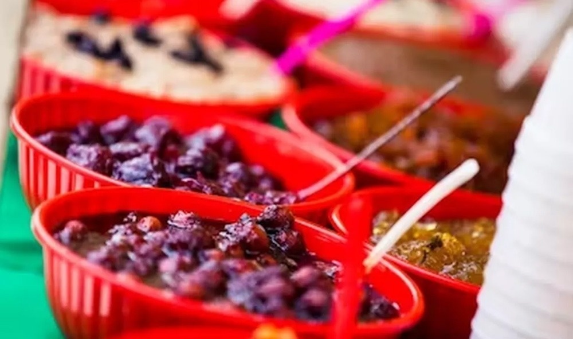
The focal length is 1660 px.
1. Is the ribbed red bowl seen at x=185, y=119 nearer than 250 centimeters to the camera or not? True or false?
true
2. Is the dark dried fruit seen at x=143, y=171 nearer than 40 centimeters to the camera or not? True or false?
false
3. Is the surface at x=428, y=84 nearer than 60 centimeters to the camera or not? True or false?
false
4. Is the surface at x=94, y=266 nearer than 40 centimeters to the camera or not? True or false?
false
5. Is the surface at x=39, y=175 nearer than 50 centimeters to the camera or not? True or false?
false
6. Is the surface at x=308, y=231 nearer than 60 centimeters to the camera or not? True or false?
false
